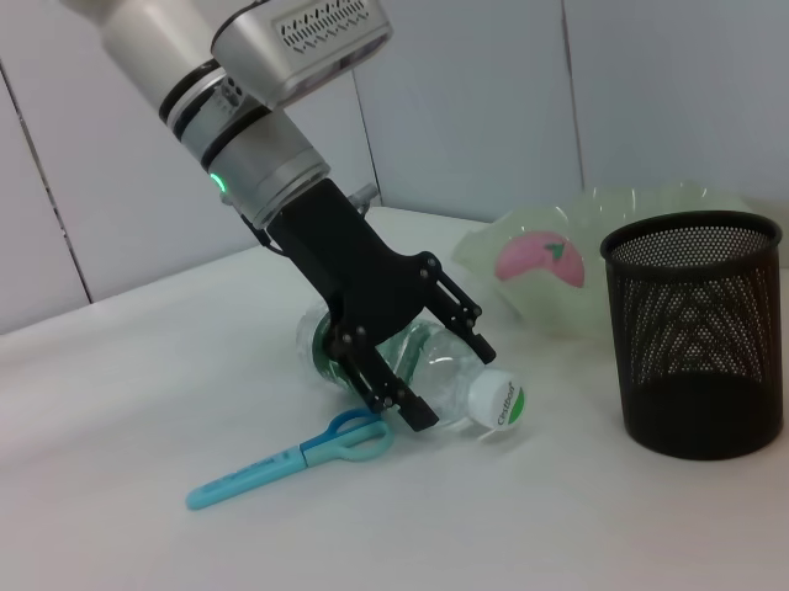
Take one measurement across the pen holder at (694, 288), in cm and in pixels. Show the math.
Real span ≈ 12.7 cm
Opposite edges: (691, 213), (693, 458)
Span in the image = √((693 - 691)² + (458 - 213)²) = 245 px
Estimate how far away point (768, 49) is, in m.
0.511
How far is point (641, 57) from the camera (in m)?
0.597
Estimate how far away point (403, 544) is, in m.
0.360
